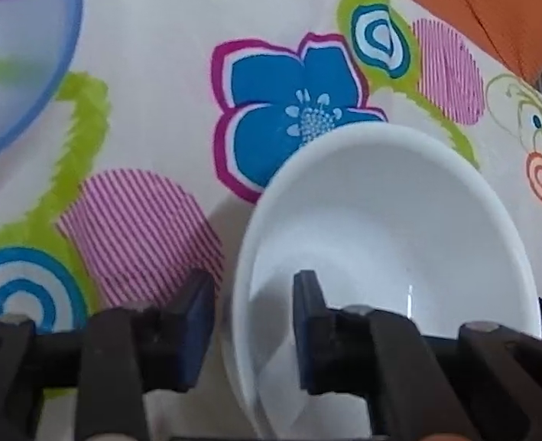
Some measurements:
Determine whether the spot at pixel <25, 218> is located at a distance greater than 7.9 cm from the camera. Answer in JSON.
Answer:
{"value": true}
